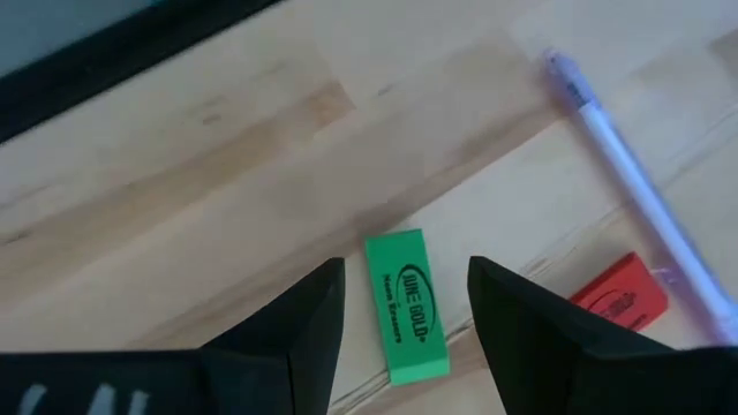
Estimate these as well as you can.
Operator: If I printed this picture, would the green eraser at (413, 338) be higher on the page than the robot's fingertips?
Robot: No.
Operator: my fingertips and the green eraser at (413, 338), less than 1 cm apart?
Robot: No
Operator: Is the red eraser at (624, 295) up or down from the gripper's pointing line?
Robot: Down.
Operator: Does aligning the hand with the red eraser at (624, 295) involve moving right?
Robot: Yes
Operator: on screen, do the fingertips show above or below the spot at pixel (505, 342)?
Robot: Above.
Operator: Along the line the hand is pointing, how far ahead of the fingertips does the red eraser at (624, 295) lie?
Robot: Approximately 1.8 cm.
